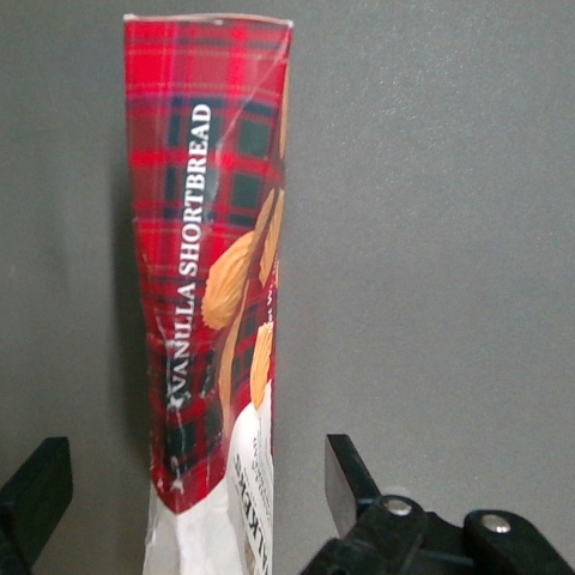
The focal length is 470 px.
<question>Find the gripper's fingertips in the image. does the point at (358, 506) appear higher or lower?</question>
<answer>lower</answer>
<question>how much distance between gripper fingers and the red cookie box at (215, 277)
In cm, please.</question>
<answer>7.7 centimetres</answer>
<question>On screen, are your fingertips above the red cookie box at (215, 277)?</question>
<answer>no</answer>
